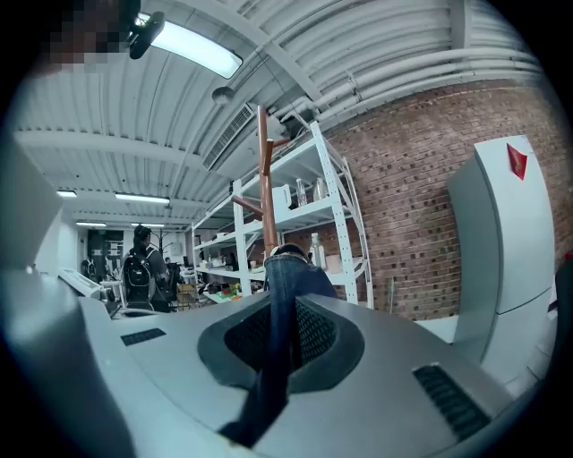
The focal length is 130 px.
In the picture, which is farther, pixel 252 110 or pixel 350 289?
pixel 252 110

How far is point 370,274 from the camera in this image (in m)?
1.019

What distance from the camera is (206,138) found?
5.216ft

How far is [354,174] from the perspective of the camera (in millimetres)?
1215

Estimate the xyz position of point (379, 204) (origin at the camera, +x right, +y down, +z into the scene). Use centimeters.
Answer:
(83.1, -19.5, 107.2)

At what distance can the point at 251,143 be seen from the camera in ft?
5.008

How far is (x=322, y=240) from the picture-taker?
54.93 inches

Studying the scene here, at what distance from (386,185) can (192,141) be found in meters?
2.259

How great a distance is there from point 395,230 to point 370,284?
508mm

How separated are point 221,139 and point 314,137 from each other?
1.303m

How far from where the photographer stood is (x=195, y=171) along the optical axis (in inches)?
88.92

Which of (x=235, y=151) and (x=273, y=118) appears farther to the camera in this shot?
(x=235, y=151)

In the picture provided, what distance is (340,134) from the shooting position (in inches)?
50.99

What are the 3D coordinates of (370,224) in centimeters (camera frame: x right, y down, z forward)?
(76.2, -1.0, 112.1)

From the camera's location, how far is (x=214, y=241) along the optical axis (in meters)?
1.676

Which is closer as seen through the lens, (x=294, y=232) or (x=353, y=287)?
(x=353, y=287)

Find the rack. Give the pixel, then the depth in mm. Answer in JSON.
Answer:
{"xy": [267, 198], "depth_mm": 353}

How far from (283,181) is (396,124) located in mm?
1277
